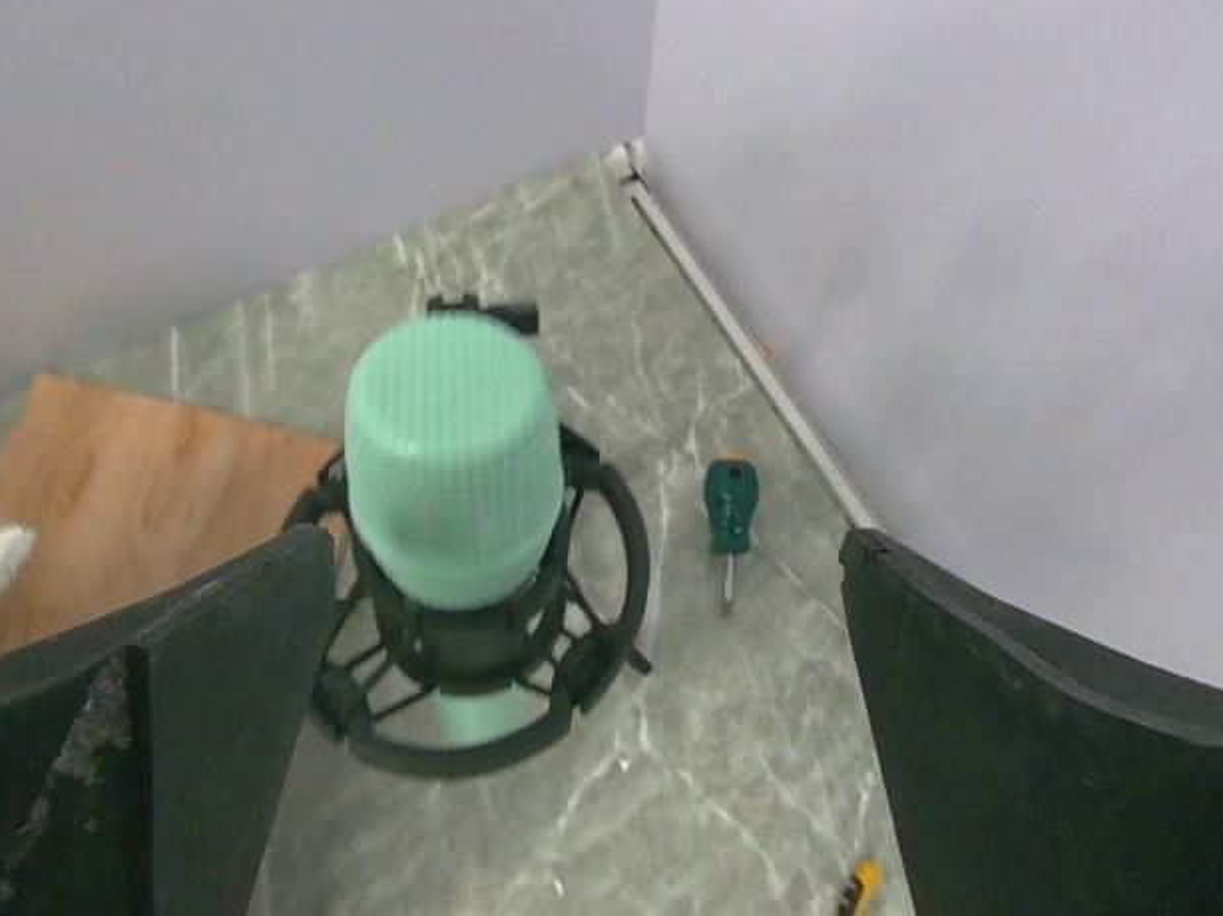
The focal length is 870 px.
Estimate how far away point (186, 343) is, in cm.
57.5
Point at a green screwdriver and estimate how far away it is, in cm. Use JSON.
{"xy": [732, 476], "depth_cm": 53.6}
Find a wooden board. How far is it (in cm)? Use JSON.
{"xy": [150, 486], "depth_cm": 52.3}
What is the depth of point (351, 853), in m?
0.467
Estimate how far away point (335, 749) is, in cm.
48.6
